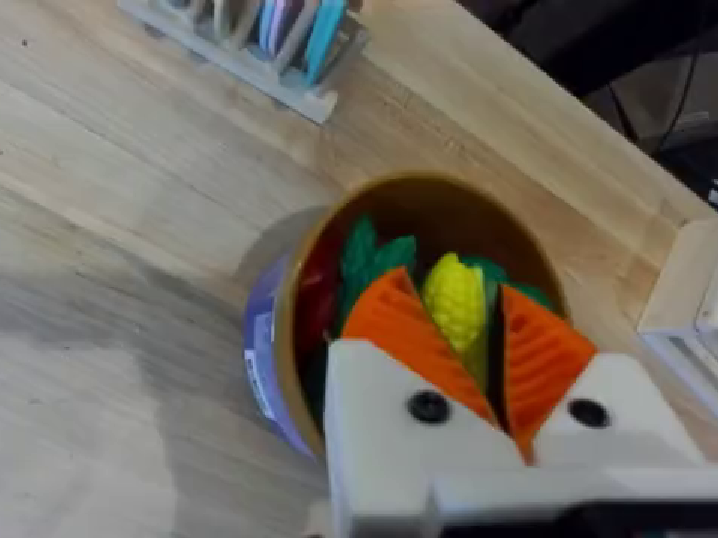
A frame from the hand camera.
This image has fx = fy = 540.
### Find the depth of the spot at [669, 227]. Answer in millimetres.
approximately 460 mm

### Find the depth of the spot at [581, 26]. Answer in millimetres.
approximately 1492 mm

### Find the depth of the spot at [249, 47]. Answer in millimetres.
approximately 297 mm

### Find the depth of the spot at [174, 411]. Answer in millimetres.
approximately 258 mm

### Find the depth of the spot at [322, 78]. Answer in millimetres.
approximately 322 mm

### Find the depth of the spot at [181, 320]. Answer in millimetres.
approximately 268 mm

